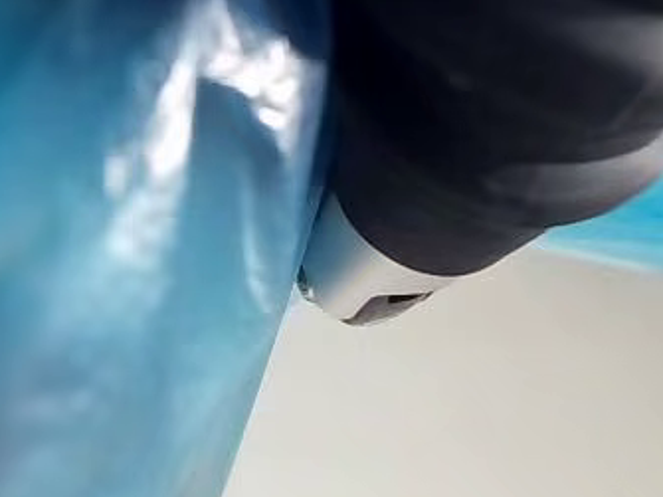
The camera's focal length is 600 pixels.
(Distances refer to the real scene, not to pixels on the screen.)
### Estimate the distance that separates the point at <531, 52> and the point at <454, 68>. Tell me briefly.
approx 0.9 centimeters

### If I'm looking through this camera, how far away is the point at <220, 416>? Answer in a sentence.
The depth is 9.2 centimeters.

### what depth is the point at <250, 109> at
Tell me briefly.
7.9 centimeters, roughly.

### please estimate depth for the point at <18, 282>
Answer in a sentence.
The point at <18, 282> sits about 7.1 centimeters away.

### What's the depth of the point at <254, 74> in this frame? Tell me briefly.
Looks like 7.8 centimeters.

### Distance of the point at <454, 68> from the lens? Tell me briefly.
Around 7.1 centimeters.

### How far is the point at <250, 109> from the point at <254, 74>? Tell me briefly.
~0.5 centimeters

### How far away from the viewer does the point at <531, 52> sit? Tell me briefly.
Depth: 6.7 centimeters.

